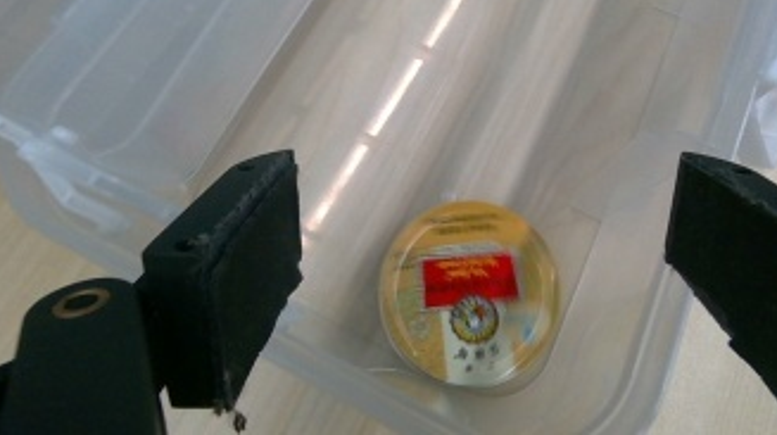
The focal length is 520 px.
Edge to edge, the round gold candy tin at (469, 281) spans 7 cm.
